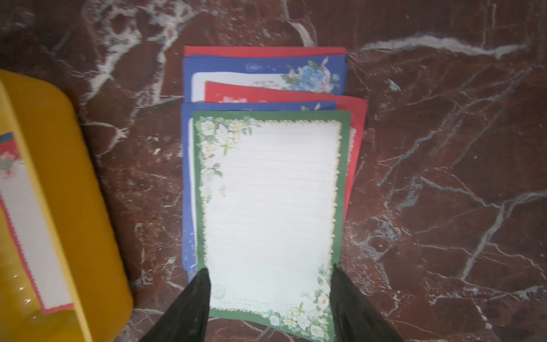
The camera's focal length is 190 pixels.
[request] distance left right from fingers to the red sheet at (219, 93) (inches)? Reply in plain English.
[reply] 2 inches to the left.
[request] How far in front of the tool tip does the red sheet at (219, 93) sit along the gripper's pointing direction, ignoring sideways offset (inches)? Reply in plain English.
[reply] 6 inches from the fingertips.
[request] How far away is the green-bordered sheet at (270, 165) from the hand's fingertips (inches)? Reply in plain English.
[reply] That's about 5 inches.
